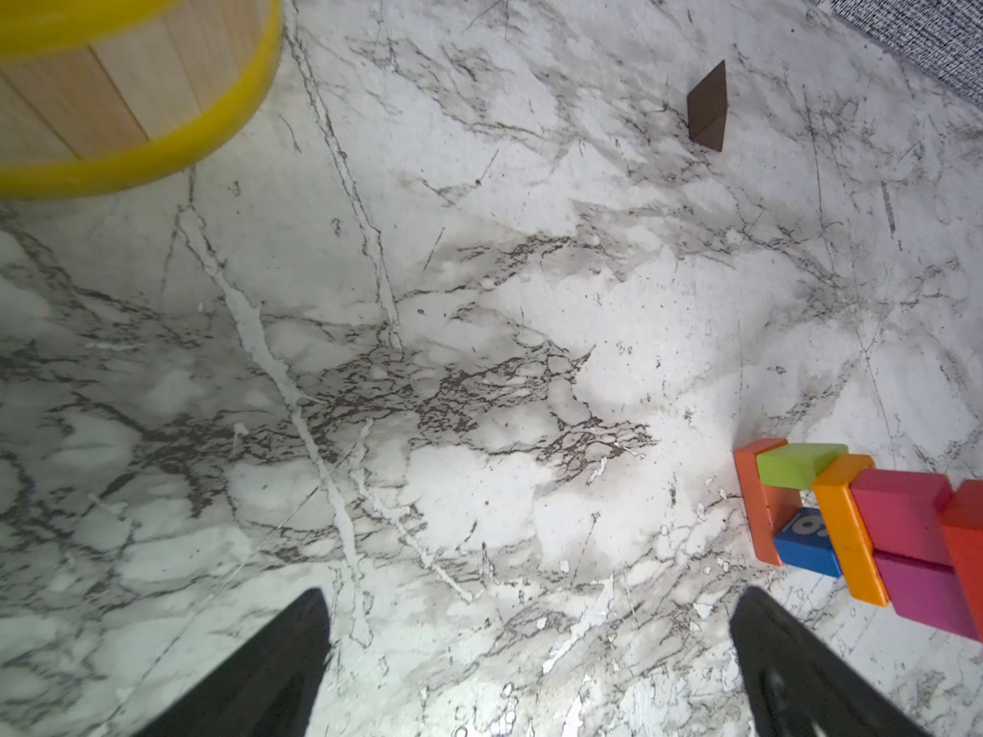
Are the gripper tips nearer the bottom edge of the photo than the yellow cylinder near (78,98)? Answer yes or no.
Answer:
Yes.
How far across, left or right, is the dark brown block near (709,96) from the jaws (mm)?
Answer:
Should be 109 mm right.
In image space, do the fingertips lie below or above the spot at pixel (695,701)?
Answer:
The fingertips appear above the spot at pixel (695,701) in the frame.
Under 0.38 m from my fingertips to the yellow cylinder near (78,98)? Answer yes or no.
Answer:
yes
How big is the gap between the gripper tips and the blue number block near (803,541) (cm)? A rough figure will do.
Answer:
I estimate 18 cm.
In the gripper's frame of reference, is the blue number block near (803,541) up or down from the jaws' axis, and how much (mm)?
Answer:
The gripper should go 76 mm down.
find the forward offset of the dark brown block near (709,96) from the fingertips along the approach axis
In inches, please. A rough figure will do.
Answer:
Roughly 9 in.
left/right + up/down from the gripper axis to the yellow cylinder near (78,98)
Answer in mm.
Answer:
It's 113 mm left and 100 mm up.
